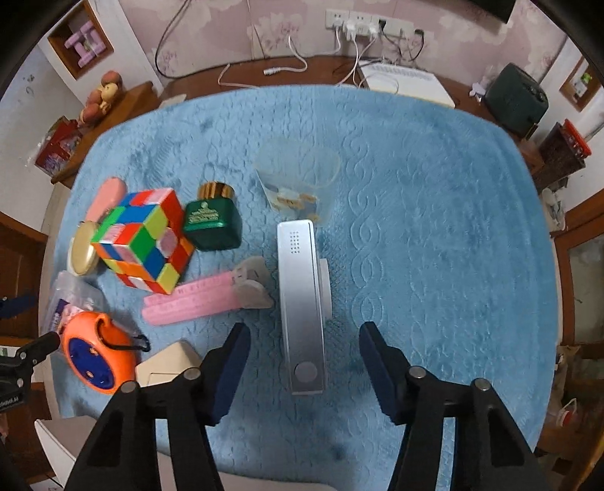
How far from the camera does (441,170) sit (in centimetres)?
17.9

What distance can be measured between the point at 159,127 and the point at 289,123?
168 millimetres

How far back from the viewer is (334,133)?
0.624 ft

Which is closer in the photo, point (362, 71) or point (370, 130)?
point (370, 130)

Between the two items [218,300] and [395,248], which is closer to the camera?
[218,300]

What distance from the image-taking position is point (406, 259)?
163 millimetres

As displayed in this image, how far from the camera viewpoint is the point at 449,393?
63 millimetres

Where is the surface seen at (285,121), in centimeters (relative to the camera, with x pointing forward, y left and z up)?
(19.6, 1.9, 14.3)

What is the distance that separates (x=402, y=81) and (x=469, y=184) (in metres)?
0.68

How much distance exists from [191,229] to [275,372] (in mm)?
112

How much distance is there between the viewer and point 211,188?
0.15 metres

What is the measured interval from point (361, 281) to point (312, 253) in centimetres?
6.3

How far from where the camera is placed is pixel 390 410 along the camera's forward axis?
0.07 meters

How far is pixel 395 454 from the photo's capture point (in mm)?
130

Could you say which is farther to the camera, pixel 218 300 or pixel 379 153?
pixel 379 153

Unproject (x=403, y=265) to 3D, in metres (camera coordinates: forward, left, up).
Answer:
(0.162, -0.072, 0.001)

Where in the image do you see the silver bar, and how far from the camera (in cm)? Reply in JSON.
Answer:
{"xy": [302, 302], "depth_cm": 10.7}

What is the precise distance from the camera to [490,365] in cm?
14.0
